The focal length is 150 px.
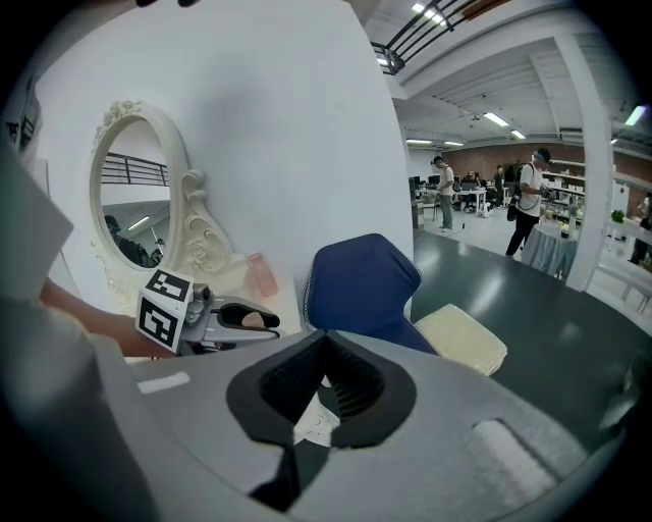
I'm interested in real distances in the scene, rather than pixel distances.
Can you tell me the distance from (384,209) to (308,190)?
0.303 meters

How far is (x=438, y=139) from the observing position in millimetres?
3332

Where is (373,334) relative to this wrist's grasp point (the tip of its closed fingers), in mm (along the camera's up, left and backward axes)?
(-272, -207, -495)

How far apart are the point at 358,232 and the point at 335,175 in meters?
0.219

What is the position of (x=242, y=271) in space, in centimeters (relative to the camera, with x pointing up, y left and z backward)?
(-4.0, 25.0, -42.8)

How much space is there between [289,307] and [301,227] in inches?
10.15

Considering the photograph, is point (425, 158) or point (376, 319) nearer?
point (376, 319)

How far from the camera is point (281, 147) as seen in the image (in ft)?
1.317

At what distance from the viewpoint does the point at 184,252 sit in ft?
1.243

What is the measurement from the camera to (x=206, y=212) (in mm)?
380

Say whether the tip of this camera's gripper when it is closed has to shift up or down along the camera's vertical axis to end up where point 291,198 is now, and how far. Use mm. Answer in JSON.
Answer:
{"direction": "up", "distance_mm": 244}

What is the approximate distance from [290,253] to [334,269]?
0.162 m

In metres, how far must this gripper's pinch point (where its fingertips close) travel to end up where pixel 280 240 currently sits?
0.432

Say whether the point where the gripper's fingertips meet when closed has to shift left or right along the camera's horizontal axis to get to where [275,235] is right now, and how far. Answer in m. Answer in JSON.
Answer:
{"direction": "left", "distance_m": 0.159}

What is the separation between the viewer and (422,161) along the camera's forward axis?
12.782 feet

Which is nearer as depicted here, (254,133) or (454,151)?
(254,133)

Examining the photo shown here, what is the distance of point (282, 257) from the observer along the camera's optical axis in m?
0.518

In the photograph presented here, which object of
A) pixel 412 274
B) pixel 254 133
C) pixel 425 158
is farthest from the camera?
pixel 425 158

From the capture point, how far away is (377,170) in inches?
20.01

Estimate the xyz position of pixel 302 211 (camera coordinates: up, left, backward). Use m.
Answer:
(0.153, 0.079, -0.487)

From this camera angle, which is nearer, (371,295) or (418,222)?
(371,295)

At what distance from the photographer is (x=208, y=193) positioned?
380mm

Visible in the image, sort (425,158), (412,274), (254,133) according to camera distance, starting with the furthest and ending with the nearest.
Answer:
(425,158), (412,274), (254,133)

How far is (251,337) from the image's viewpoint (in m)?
0.180

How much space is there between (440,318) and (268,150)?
93.1 centimetres

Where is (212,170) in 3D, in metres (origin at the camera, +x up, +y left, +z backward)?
(0.263, 0.341, -0.363)

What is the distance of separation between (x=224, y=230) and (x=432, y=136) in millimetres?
5568
